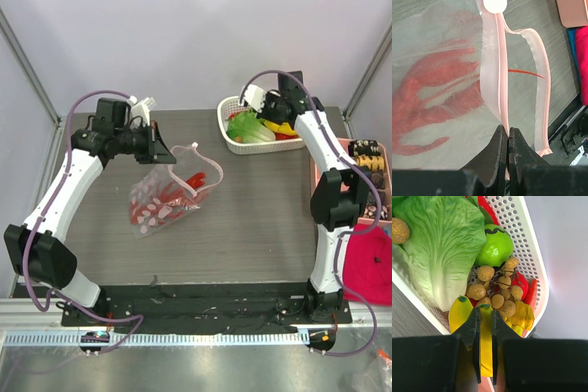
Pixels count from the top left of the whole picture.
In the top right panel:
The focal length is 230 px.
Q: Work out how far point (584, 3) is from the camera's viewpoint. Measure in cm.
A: 49.5 cm
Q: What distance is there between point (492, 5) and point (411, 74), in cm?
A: 23.4 cm
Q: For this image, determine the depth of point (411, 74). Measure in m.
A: 0.369 m
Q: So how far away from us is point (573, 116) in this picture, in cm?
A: 62.8 cm
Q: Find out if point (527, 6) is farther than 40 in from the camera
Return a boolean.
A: False
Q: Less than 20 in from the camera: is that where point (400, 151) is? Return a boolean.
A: True
